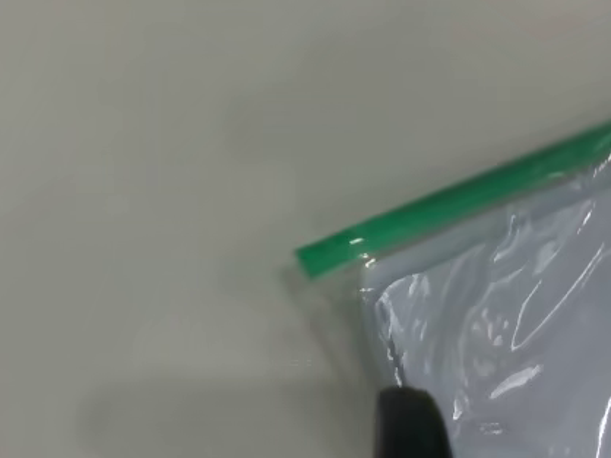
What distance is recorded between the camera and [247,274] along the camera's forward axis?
31.8 cm

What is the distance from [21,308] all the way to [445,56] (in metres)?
0.182

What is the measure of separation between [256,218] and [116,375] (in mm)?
74

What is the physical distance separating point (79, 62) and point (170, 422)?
0.137m

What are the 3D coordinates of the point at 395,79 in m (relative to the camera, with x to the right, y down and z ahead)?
(0.034, -0.056, 0.340)

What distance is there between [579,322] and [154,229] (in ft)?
0.500

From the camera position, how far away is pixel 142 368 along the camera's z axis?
1.012 feet

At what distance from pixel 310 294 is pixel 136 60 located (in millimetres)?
109

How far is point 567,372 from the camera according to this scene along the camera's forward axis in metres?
0.309

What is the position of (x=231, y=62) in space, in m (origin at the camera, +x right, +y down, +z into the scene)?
(-0.028, -0.063, 0.336)

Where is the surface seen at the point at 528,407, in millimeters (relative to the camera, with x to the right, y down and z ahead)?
(75, 60, 305)

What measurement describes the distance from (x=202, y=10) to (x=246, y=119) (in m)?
0.046

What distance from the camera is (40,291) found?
312 millimetres

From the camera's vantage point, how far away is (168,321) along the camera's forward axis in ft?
1.026

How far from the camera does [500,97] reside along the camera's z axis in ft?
1.121

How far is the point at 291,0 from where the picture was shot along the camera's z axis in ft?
1.131

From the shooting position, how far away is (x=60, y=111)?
328mm

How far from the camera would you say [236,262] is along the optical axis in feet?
1.046
